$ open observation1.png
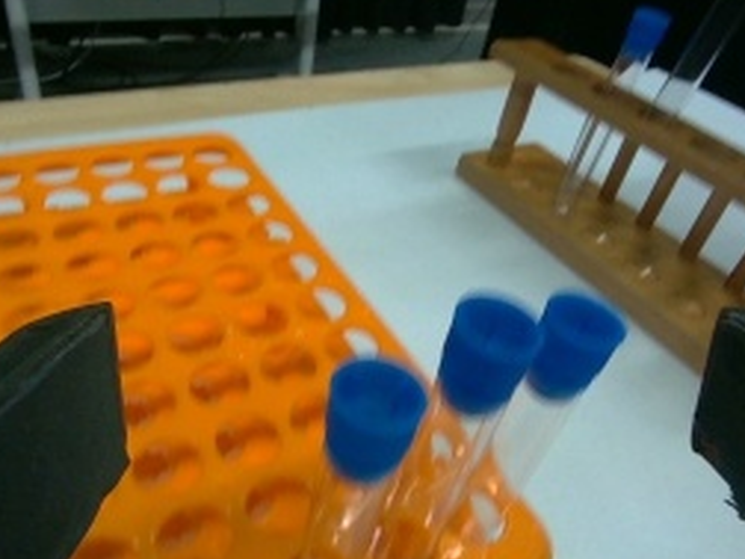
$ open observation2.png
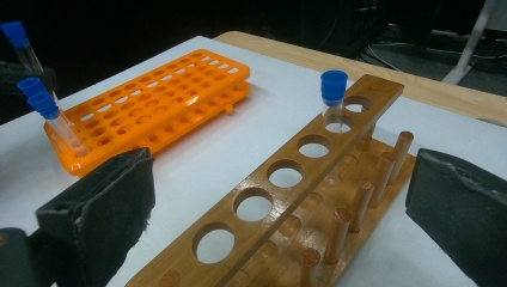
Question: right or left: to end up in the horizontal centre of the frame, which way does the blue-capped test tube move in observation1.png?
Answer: left

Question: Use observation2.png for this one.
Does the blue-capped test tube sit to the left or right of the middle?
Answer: left

